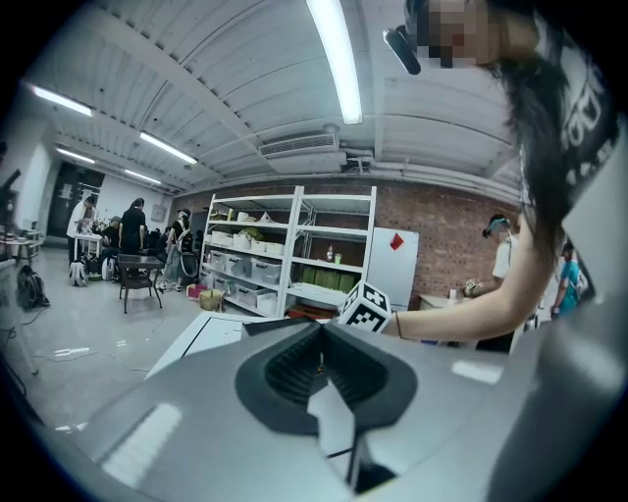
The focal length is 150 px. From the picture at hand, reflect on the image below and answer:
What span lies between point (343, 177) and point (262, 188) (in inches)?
69.47

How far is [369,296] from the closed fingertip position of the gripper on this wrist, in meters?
0.146

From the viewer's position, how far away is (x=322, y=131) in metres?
1.868

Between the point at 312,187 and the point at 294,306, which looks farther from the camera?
the point at 312,187

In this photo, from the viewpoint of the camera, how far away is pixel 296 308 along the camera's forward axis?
220.7 cm

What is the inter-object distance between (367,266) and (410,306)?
1.139m

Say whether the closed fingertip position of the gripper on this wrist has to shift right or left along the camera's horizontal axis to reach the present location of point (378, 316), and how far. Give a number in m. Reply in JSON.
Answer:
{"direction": "right", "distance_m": 0.089}

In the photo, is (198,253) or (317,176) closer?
(317,176)

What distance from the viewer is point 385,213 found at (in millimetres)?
2198

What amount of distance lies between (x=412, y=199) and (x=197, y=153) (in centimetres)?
437.8

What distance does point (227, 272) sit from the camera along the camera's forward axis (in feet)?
6.921

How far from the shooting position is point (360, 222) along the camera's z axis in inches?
90.30

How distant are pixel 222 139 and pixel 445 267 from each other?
436.6cm

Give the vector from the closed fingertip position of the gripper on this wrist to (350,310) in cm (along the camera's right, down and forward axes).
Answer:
(4.7, 4.2, 11.1)

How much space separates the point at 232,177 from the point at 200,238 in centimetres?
178.5

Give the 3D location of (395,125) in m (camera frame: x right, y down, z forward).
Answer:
(1.040, -1.636, 1.449)

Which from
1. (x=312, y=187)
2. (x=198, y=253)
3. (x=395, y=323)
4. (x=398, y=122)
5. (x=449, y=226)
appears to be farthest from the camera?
(x=198, y=253)

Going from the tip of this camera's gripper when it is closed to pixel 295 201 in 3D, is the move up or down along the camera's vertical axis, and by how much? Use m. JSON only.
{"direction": "up", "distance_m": 0.711}

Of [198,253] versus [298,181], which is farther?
[198,253]

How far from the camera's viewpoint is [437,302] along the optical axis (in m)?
1.537

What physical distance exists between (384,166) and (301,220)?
1.571 m

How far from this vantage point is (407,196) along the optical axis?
6.887 ft

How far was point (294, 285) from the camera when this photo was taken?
194.3cm

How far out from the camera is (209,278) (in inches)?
92.80

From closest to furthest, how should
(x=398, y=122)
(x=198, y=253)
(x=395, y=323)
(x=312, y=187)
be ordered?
(x=395, y=323) < (x=398, y=122) < (x=312, y=187) < (x=198, y=253)

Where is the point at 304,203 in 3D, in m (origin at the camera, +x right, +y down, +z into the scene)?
(-0.175, -0.714, 2.196)

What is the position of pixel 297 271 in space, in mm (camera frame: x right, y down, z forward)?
(-297, 342, 2369)
